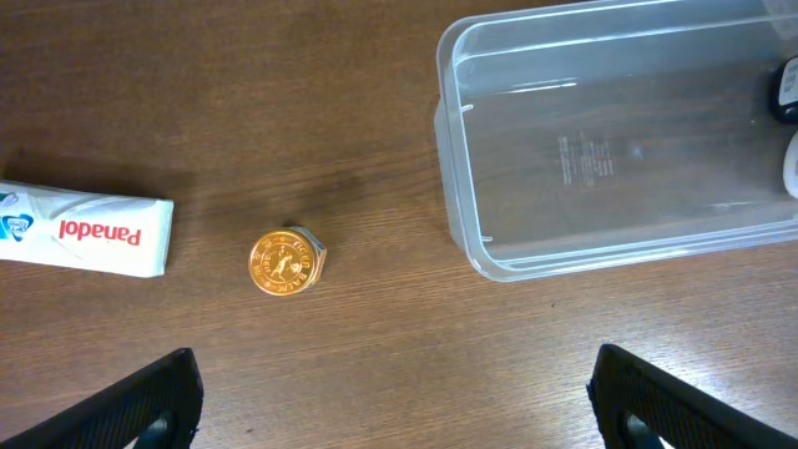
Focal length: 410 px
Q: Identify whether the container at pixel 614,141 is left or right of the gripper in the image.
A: Right!
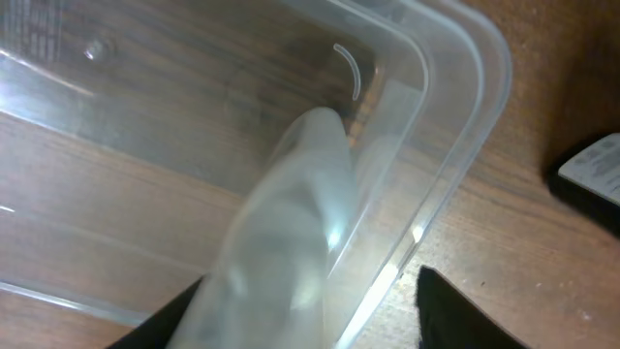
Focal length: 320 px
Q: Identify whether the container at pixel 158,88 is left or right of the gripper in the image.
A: Left!
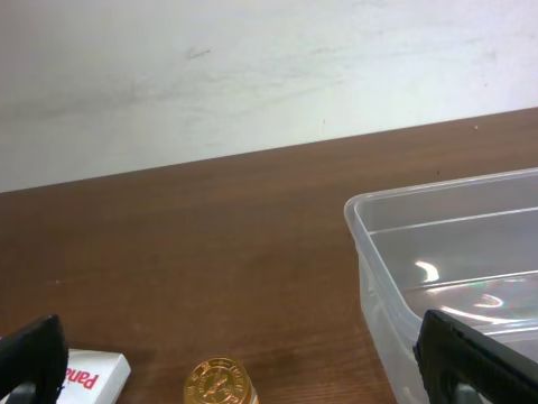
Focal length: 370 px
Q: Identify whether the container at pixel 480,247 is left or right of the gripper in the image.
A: Right!
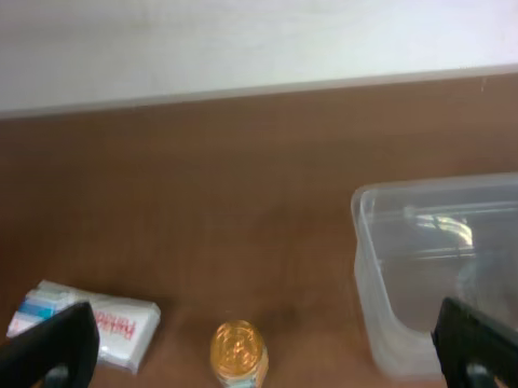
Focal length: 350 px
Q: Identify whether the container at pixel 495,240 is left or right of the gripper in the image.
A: Right!
